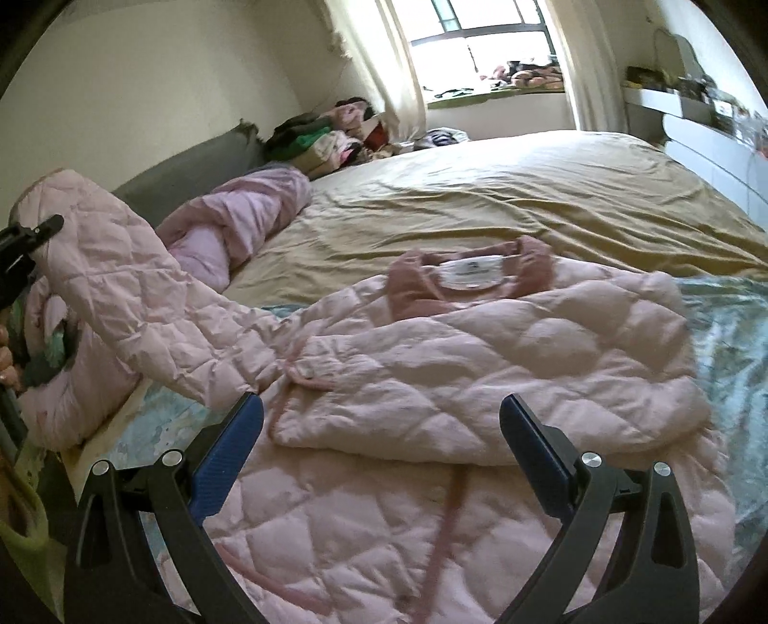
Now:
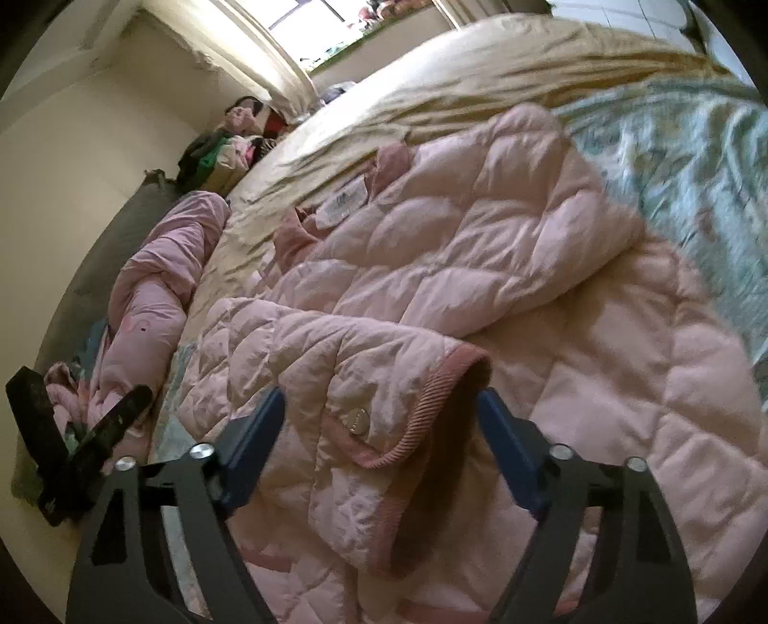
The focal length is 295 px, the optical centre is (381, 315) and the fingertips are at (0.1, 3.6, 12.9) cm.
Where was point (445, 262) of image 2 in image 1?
[585, 393]
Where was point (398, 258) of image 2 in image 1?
[545, 370]
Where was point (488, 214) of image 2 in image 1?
[625, 367]
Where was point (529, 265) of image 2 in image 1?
[644, 422]
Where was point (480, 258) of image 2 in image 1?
[614, 402]
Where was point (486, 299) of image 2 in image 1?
[614, 438]
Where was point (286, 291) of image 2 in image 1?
[409, 340]
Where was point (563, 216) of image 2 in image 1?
[673, 392]
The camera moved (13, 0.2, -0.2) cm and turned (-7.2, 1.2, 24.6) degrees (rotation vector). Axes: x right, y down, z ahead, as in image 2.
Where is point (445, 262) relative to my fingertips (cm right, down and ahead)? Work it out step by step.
In image 1: (585, 393)
Lens distortion: too large to triangulate
Estimated depth ≈ 21.0 cm
Right of the camera = (x - centre x) * depth / focal length = (445 - 381) * 21.0 / 295 = 4.6 cm
Down from the camera = (y - centre y) * depth / focal length = (262 - 315) * 21.0 / 295 = -3.8 cm
Offset = (right, down, depth) - fingertips = (4.6, -3.8, 21.0) - (0.1, 3.6, 12.9) = (4.5, -7.4, 8.1) cm
Is that point where the fingertips would close? no
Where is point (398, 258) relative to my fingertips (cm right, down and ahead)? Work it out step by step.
In image 1: (545, 370)
Lens distortion: too large to triangulate
Estimated depth ≈ 24.1 cm
Right of the camera = (x - centre x) * depth / focal length = (398 - 381) * 24.1 / 295 = 1.4 cm
Down from the camera = (y - centre y) * depth / focal length = (258 - 315) * 24.1 / 295 = -4.7 cm
Offset = (right, down, depth) - fingertips = (1.4, -4.7, 24.1) - (0.1, 3.6, 12.9) = (1.3, -8.3, 11.2) cm
Is that point where the fingertips would close? no
